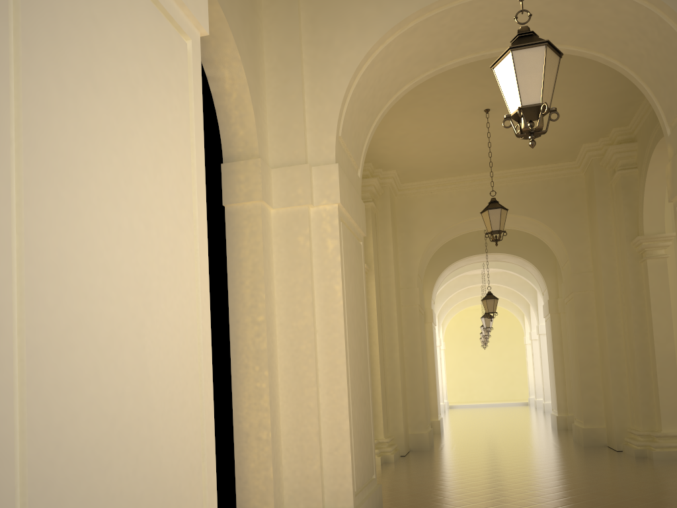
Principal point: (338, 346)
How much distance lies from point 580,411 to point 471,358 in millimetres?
26530

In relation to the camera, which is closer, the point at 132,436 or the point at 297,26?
the point at 132,436

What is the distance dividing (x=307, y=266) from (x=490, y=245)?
1362 centimetres

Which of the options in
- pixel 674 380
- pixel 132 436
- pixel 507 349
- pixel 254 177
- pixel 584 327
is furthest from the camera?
pixel 507 349

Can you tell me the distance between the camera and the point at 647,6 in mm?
5645

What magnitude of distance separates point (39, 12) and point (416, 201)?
13174 millimetres

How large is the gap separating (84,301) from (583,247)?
13416 millimetres

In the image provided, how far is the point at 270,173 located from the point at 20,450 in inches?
192

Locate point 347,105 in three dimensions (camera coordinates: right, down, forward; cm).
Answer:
(10, -262, 631)

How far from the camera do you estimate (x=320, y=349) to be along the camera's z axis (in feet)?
19.8

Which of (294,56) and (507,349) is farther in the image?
(507,349)

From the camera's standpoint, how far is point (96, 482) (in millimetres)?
2009

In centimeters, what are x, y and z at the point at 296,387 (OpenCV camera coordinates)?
(-43, 42, 597)

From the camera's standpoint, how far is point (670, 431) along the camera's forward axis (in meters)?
10.9

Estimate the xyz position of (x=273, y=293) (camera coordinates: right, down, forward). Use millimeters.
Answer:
(-678, -552, 6031)

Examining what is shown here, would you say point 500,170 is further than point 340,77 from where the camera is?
Yes

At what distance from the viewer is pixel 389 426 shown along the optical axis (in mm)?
13170

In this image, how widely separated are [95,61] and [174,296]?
968 mm

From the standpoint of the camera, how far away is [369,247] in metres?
12.9

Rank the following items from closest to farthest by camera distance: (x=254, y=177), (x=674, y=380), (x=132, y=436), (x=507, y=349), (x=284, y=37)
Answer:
(x=132, y=436) → (x=254, y=177) → (x=284, y=37) → (x=674, y=380) → (x=507, y=349)

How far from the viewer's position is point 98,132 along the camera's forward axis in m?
2.15

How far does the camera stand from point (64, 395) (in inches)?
74.0

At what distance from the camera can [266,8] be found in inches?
247
